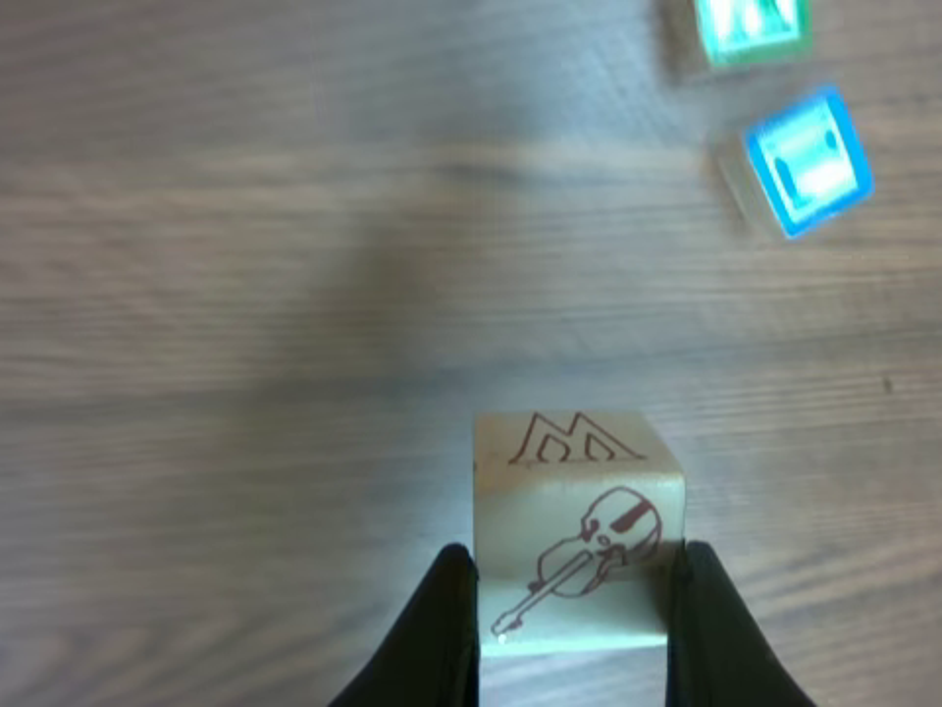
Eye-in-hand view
Side to side, the width of the blue block seen at (807, 158) is about 1.2 inches.
The 3D distance between the green block seen at (754, 30) and the blue block seen at (807, 158) comes to 1.5 inches.
